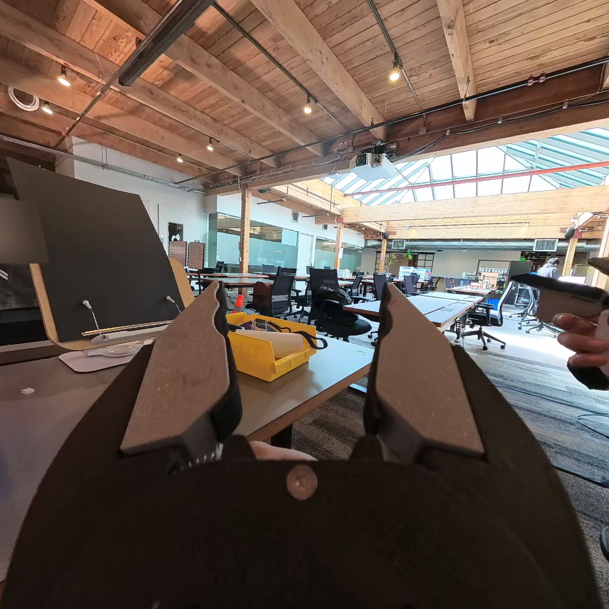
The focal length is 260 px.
The distance between the camera and the spot at pixel (90, 85) comes out to 382 centimeters.
The 3D distance between the spot at pixel (352, 422) and the spot at pixel (452, 117) comes to 438 centimeters.
The spot at pixel (605, 89) and the spot at pixel (537, 107) sit about 55 centimeters from each other.
